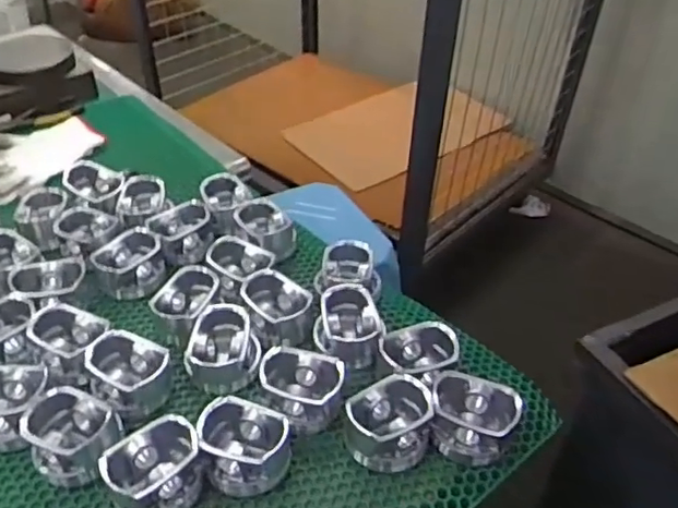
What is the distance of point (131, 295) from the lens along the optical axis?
0.744m

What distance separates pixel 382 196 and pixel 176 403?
3.569 ft

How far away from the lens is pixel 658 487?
652 mm

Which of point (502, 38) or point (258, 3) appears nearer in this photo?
point (502, 38)

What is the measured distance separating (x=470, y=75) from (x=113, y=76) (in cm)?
67.8

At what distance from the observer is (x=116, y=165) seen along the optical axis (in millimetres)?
946

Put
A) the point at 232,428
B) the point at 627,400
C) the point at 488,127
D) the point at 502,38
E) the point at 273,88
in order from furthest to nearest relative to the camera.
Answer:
the point at 273,88 → the point at 488,127 → the point at 502,38 → the point at 627,400 → the point at 232,428

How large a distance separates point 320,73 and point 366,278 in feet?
5.329

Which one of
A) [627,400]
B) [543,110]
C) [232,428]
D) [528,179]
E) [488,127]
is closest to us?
[232,428]

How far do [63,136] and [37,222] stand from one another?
23.7cm

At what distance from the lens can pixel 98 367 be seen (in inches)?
23.93

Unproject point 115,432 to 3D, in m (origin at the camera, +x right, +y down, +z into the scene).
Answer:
(-0.195, 0.155, 0.550)

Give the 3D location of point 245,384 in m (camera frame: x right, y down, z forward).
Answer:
(-0.093, 0.130, 0.629)

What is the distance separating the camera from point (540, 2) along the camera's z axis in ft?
4.260

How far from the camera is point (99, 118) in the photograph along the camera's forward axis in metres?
1.032

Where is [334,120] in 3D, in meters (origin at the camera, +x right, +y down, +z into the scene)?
(-0.012, -0.374, 1.770)

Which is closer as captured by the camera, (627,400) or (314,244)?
(627,400)

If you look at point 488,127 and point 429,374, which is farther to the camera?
point 488,127

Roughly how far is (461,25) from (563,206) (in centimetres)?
98.3

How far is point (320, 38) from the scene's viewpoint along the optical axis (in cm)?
227.7

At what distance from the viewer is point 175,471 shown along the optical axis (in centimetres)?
50.9

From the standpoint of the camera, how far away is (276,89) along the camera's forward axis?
212.7 centimetres

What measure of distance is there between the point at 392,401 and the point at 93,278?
38.0 cm
